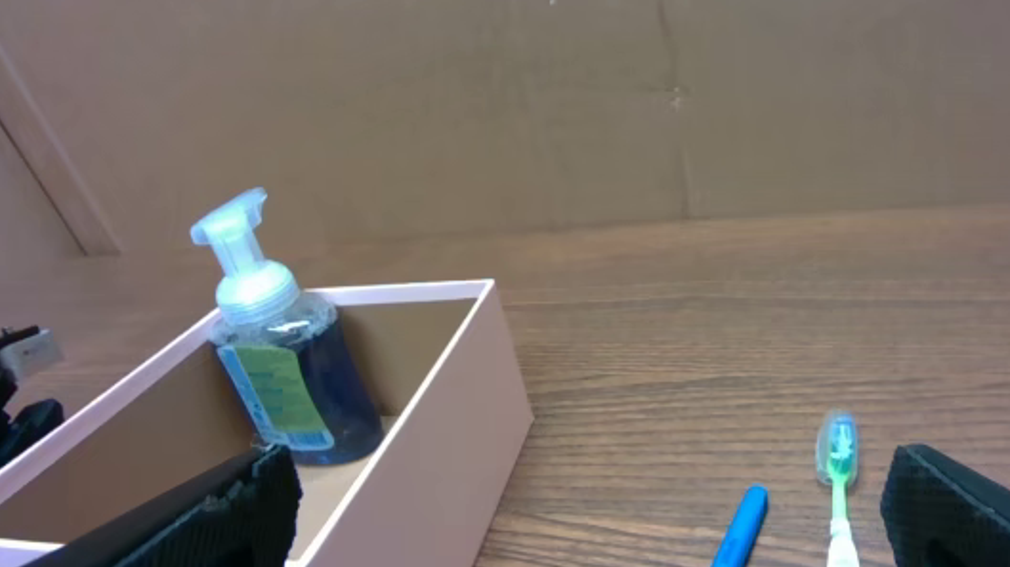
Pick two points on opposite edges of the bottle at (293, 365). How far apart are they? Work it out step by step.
Physical span ≈ 16.8 cm
Edge pixels: (214, 210), (342, 460)
Span in pixels = √((342 - 214)² + (460 - 210)²) = 281 px
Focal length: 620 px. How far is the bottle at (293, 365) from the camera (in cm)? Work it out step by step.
Distance = focal length × physical span / span in pixels = 620 × 16.8 / 281 = 37.1 cm
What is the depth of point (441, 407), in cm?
28.4
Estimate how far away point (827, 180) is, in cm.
57.9
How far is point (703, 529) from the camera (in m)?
0.301
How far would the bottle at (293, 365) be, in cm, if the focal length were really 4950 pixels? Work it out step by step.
Distance = focal length × physical span / span in pixels = 4950 × 16.8 / 281 = 295.9 cm
